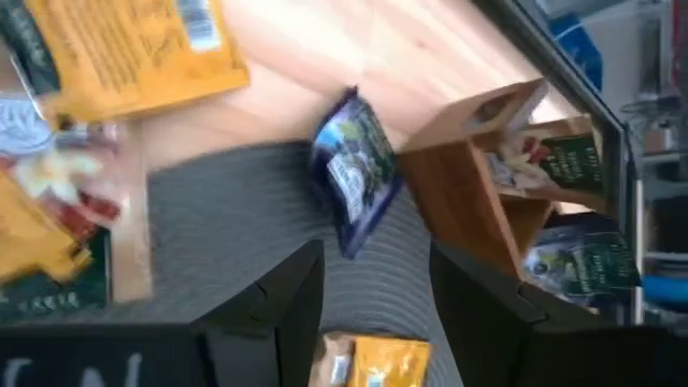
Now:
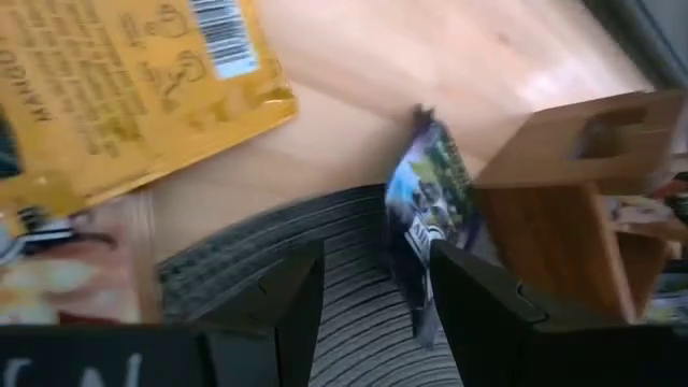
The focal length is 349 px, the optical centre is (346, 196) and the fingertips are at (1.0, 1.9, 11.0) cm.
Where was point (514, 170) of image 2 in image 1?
[425, 139]
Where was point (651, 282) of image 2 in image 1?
[531, 235]
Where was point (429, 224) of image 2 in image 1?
[348, 164]
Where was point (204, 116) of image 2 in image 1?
[182, 73]
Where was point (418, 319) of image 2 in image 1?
[343, 238]
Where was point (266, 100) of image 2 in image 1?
[226, 68]
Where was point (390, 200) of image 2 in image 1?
[317, 142]
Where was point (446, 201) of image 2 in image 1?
[366, 154]
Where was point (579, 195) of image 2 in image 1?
[465, 150]
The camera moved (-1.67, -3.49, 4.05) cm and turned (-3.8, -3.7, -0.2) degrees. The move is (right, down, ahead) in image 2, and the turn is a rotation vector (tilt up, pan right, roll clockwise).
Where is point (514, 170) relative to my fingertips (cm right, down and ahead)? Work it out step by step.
Match in image 1: (425, 139)
Lens distortion: small
Without the rotation = (425, 139) rotated by (3.8, 3.7, 0.2) degrees = (451, 114)
Shift in x = 451 - 514 = -63 px
Pixels from centre = 451 - 346 = 105 px
Depth = (focal length * move right - pixels from centre * move ahead) / shift = (349 * (-1.67) - 105 * 4.05) / (-63) = (-582.83 - 425.25) / (-63) = -1008.08 / (-63) = 16.0 cm
Right of the camera = (x - centre x) * depth / focal length = (514 - 346) * 16.0 / 349 = 7.7 cm
Down from the camera = (y - centre y) * depth / focal length = (170 - 196) * 16.0 / 349 = -1.2 cm
From the fingertips = (right, down, depth) - fingertips = (7.7, -1.2, 16.0) - (1.0, 1.9, 11.0) = (6.7, -3.1, 5.0) cm
If I closed now, would that point be between the fingertips? no
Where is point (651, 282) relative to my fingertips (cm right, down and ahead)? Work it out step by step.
Match in image 1: (531, 235)
Lens distortion: small
Without the rotation = (531, 235) rotated by (3.8, 3.7, 0.2) degrees = (560, 213)
Shift in x = 560 - 651 = -91 px
Pixels from centre = 560 - 346 = 214 px
Depth = (focal length * move right - pixels from centre * move ahead) / shift = (349 * (-1.67) - 214 * 4.05) / (-91) = (-582.83 - 866.7) / (-91) = -1449.53 / (-91) = 15.9 cm
Right of the camera ≈ 14.1 cm
Down from the camera ≈ 3.9 cm
From the fingertips = (right, down, depth) - fingertips = (14.1, 3.9, 15.9) - (1.0, 1.9, 11.0) = (13.1, 2.0, 4.9) cm
If I closed now, would that point be between the fingertips? no
